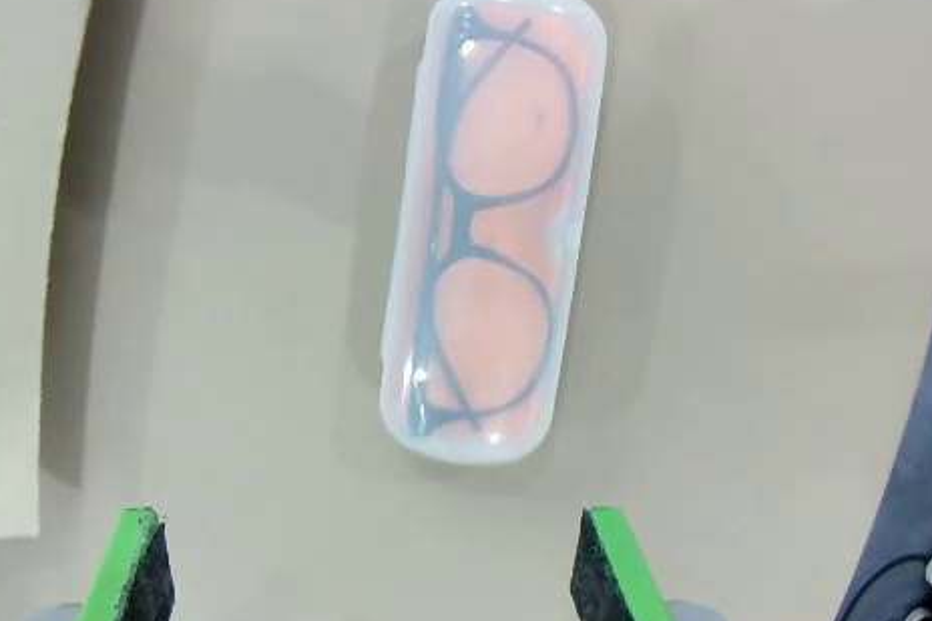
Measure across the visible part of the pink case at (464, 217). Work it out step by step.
Actual size ~ 6.6 cm
Opposite edges: (400, 209), (581, 234)
Size in the image = sqrt((581 - 400)**2 + (234 - 209)**2) = 183 px
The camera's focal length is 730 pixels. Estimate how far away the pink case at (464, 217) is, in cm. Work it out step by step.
Depth = focal length * actual size / size in the image = 730 * 6.6 / 183 = 26.3 cm
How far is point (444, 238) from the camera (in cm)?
26.0
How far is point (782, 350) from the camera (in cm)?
26.5
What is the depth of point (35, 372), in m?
0.24
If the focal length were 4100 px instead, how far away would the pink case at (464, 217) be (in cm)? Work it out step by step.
Depth = focal length * actual size / size in the image = 4100 * 6.6 / 183 = 147.9 cm
